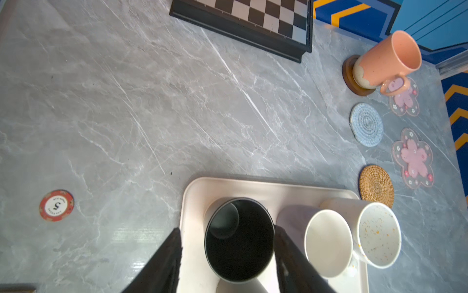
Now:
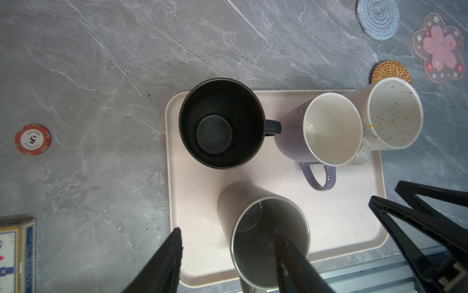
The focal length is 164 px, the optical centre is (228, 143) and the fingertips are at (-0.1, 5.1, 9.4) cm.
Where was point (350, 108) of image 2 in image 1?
[344, 228]
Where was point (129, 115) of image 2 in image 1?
[150, 190]
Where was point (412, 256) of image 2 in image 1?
out of view
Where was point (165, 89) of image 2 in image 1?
[186, 170]
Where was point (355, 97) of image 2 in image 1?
[347, 210]
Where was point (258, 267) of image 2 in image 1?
out of view
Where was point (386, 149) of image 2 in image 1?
[371, 265]
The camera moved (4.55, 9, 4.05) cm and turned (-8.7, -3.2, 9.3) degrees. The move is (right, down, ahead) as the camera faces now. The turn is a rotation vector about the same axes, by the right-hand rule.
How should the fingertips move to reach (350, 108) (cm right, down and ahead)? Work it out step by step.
Same point in image 1: (344, 228)
Lens distortion: small, but non-square pixels can throw off triangulation
Depth by eye ~ 21.7 cm
Right of the camera ~ 16.2 cm
Down from the camera ~ -4.3 cm
Offset = (right, down, depth) - fingertips = (16.2, -4.3, 21.7) - (-0.1, 5.1, 9.4) = (16.3, -9.4, 12.3) cm
Between the fingers? no
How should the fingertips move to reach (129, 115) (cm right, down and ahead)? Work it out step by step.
Same point in image 1: (150, 190)
Lens distortion: small, but non-square pixels can throw off triangulation
Depth by eye ~ 25.0 cm
Right of the camera ~ -15.0 cm
Down from the camera ~ -4.1 cm
Offset = (right, down, depth) - fingertips = (-15.0, -4.1, 25.0) - (-0.1, 5.1, 9.4) = (-14.9, -9.2, 15.6) cm
Between the fingers? no
